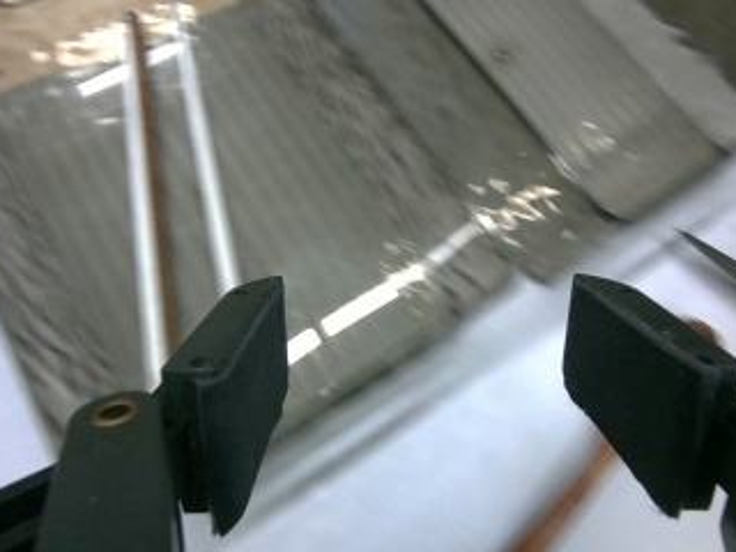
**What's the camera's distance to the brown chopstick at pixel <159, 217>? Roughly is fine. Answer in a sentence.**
The camera's distance to the brown chopstick at pixel <159, 217> comes out to 252 millimeters.

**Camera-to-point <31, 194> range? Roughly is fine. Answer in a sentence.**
Point <31, 194> appears at a camera distance of 253 millimeters.

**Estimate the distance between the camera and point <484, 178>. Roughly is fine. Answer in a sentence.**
Seen from the camera, point <484, 178> lies at a depth of 268 millimeters.

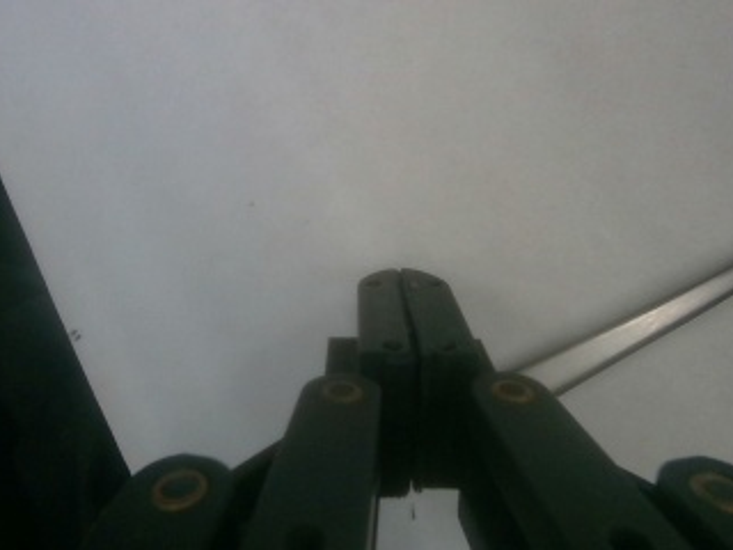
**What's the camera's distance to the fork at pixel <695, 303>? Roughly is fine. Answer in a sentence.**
The camera's distance to the fork at pixel <695, 303> comes out to 106 millimeters.

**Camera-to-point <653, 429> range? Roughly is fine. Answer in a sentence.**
Point <653, 429> appears at a camera distance of 108 millimeters.

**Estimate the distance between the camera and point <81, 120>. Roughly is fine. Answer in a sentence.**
Seen from the camera, point <81, 120> lies at a depth of 123 millimeters.

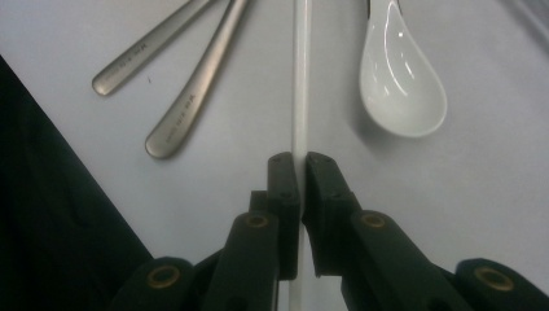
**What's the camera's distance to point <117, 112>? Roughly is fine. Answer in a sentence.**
The camera's distance to point <117, 112> comes out to 158 millimeters.

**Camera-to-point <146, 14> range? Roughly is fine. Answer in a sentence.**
Point <146, 14> appears at a camera distance of 160 millimeters.

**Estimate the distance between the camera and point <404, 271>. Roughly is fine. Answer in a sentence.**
Seen from the camera, point <404, 271> lies at a depth of 52 millimeters.

